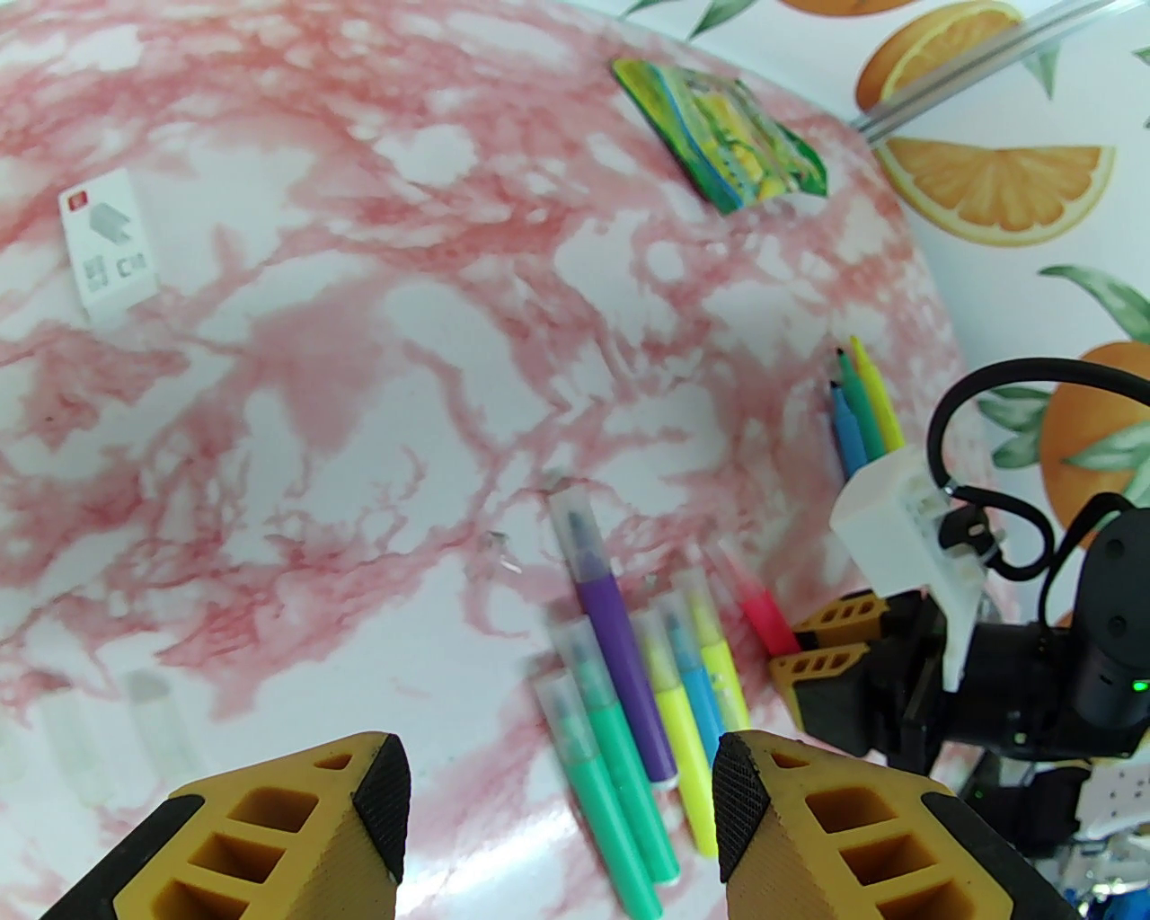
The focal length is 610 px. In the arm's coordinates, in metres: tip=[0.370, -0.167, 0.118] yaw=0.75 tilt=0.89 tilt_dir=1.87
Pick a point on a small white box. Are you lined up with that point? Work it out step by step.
Small white box: pixel (110, 251)
Where the gripper would land if lowered straight down: (363, 690)
Gap right in the image ~ -0.114 m
Gap up in the image ~ 0.132 m
Image right, in the arm's axes = (cos(yaw), sin(yaw)) = (cos(0.75), sin(0.75)) = (0.732, 0.682)
Image up, in the arm's axes = (-sin(yaw), cos(yaw)) = (-0.682, 0.732)
Move = gap right * image right + gap up * image up = -0.114 * (0.732, 0.682) + 0.132 * (-0.682, 0.732) = (-0.173, 0.019) m
New position = tip + move = (0.370, -0.167) + (-0.173, 0.019) = (0.197, -0.148) m
Distance to move = sqrt((-0.173)**2 + 0.019**2) = 0.174 m
Lined up (within 0.02 m)? 0.174 >= 0.02, so no
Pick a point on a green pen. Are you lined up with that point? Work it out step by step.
Green pen: pixel (577, 643)
Where the gripper would land if lowered straight down: (363, 690)
Gap right in the image ~ 0.079 m
Gap up in the image ~ 0.018 m
Image right, in the arm's axes = (cos(yaw), sin(yaw)) = (cos(0.75), sin(0.75)) = (0.732, 0.682)
Image up, in the arm's axes = (-sin(yaw), cos(yaw)) = (-0.682, 0.732)
Move = gap right * image right + gap up * image up = 0.079 * (0.732, 0.682) + 0.018 * (-0.682, 0.732) = (0.046, 0.067) m
New position = tip + move = (0.370, -0.167) + (0.046, 0.067) = (0.416, -0.100) m
Distance to move = sqrt(0.046**2 + 0.067**2) = 0.081 m
Lined up (within 0.02 m)? 0.081 >= 0.02, so no
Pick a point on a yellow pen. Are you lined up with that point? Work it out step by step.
Yellow pen: pixel (672, 701)
Where the gripper would land if lowered straight down: (363, 690)
Gap right in the image ~ 0.123 m
Gap up in the image ~ -0.007 m
Image right, in the arm's axes = (cos(yaw), sin(yaw)) = (cos(0.75), sin(0.75)) = (0.732, 0.682)
Image up, in the arm's axes = (-sin(yaw), cos(yaw)) = (-0.682, 0.732)
Move = gap right * image right + gap up * image up = 0.123 * (0.732, 0.682) + (-0.007) * (-0.682, 0.732) = (0.095, 0.079) m
New position = tip + move = (0.370, -0.167) + (0.095, 0.079) = (0.465, -0.088) m
Distance to move = sqrt(0.095**2 + 0.079**2) = 0.124 m
Lined up (within 0.02 m)? 0.124 >= 0.02, so no
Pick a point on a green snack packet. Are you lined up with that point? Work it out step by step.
Green snack packet: pixel (740, 158)
Where the gripper would land if lowered straight down: (363, 690)
Gap right in the image ~ 0.193 m
Gap up in the image ~ 0.304 m
Image right, in the arm's axes = (cos(yaw), sin(yaw)) = (cos(0.75), sin(0.75)) = (0.732, 0.682)
Image up, in the arm's axes = (-sin(yaw), cos(yaw)) = (-0.682, 0.732)
Move = gap right * image right + gap up * image up = 0.193 * (0.732, 0.682) + 0.304 * (-0.682, 0.732) = (-0.066, 0.354) m
New position = tip + move = (0.370, -0.167) + (-0.066, 0.354) = (0.304, 0.187) m
Distance to move = sqrt((-0.066)**2 + 0.354**2) = 0.360 m
Lined up (within 0.02 m)? 0.360 >= 0.02, so no
